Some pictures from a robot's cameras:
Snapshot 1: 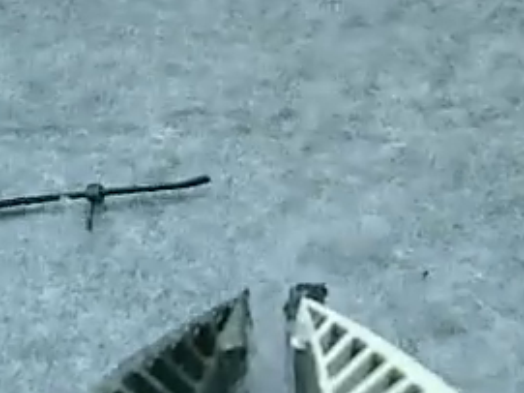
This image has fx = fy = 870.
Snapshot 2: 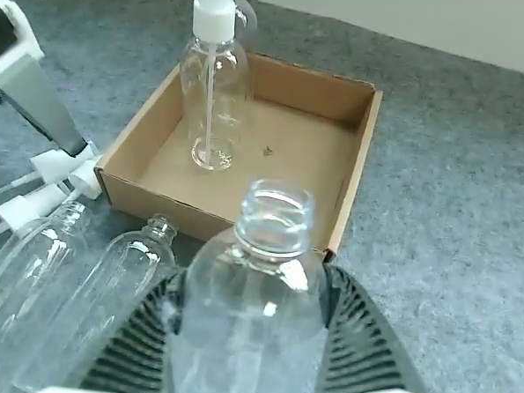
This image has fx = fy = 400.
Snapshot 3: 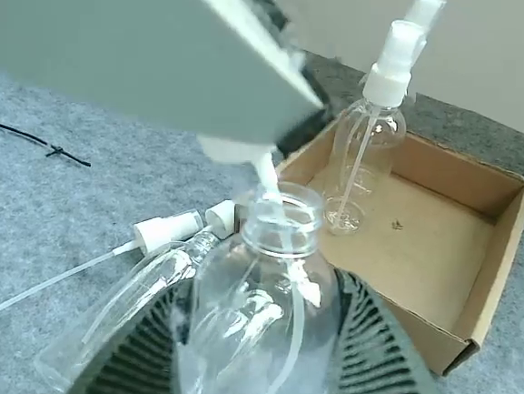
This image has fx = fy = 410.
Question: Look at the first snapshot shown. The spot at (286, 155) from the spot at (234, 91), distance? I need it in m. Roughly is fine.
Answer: 0.03

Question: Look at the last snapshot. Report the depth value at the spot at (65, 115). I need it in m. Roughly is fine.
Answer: 0.38

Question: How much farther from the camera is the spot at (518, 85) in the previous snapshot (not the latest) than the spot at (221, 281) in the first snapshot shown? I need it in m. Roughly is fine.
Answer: 0.15

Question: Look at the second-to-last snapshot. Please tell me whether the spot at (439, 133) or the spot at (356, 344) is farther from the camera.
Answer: spot at (439, 133)

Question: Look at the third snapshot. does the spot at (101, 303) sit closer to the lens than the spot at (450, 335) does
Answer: nope

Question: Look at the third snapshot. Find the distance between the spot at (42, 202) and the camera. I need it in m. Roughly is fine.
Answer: 0.30

